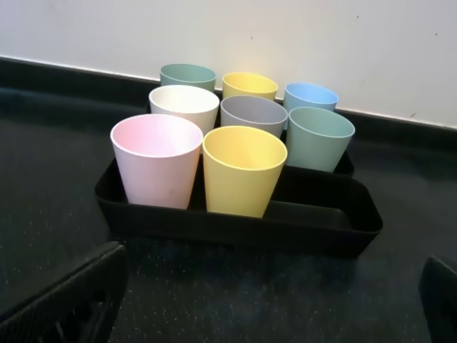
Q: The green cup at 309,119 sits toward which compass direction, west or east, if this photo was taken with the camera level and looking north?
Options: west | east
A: east
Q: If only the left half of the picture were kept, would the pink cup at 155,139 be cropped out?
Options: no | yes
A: no
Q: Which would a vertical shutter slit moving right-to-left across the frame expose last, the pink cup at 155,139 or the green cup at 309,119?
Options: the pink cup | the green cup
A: the pink cup
